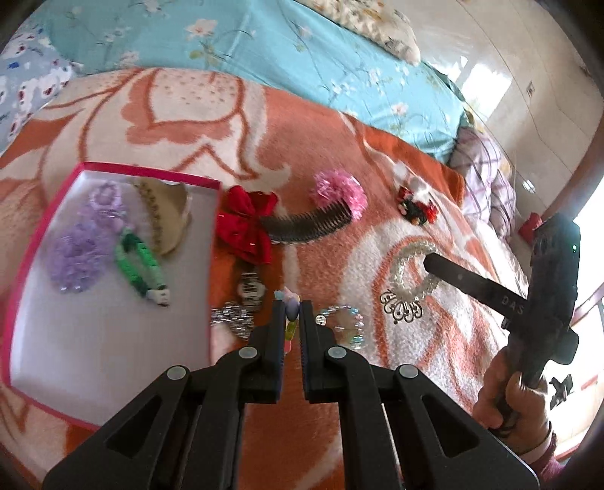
> Which side should I shove the red-rimmed tray @ (113, 336) from, left or right, so it slides out of the frame across the closer side edge?
right
> If this photo were flipped top-to-bottom, which side of the black comb would the green clip be on: left or right?
left
> If the watch and the green clip swapped places, which one would move leftward in the picture, the green clip or the watch?
the watch
